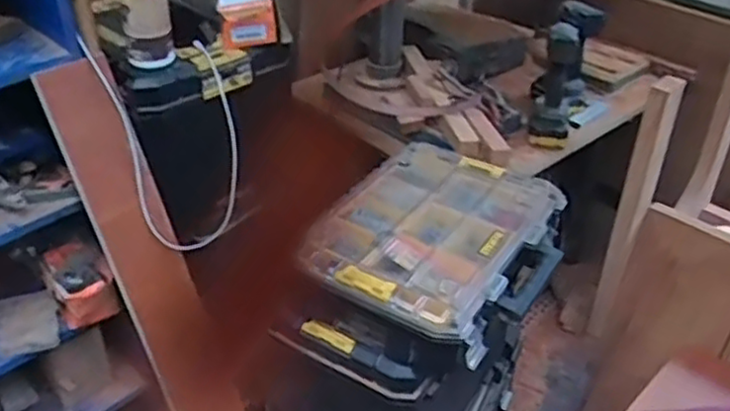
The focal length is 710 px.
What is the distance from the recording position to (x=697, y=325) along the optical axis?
115.8 cm

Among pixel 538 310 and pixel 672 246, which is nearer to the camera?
pixel 672 246

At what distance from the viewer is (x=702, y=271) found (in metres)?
1.109

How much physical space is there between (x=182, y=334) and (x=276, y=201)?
33.0 cm

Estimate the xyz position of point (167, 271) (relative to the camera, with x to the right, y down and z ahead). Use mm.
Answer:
(-327, 109, 1176)

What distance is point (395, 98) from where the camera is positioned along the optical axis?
151.7cm

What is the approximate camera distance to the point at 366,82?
1.589m

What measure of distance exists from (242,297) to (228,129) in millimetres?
407

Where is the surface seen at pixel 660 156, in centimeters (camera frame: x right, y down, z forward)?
(45.1, -7.5, 108.5)

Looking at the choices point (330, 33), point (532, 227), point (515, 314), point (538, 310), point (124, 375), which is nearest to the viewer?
point (515, 314)

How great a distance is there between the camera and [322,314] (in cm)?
110.1

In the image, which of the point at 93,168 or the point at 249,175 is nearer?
the point at 93,168

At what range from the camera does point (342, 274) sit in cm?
102.5

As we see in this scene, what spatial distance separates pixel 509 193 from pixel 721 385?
19.24 inches

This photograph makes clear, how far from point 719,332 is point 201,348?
863mm

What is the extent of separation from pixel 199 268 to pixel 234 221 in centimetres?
11.7

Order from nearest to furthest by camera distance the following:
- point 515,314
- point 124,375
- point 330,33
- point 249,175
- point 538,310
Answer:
point 515,314, point 249,175, point 124,375, point 330,33, point 538,310

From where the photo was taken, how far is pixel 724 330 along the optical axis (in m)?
1.149

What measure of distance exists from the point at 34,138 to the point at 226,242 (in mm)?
401

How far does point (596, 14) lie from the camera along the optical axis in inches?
60.66

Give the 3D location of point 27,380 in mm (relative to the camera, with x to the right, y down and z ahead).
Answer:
(-644, 335, 1354)

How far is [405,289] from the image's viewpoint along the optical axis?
1008 millimetres

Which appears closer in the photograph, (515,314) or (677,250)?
(515,314)
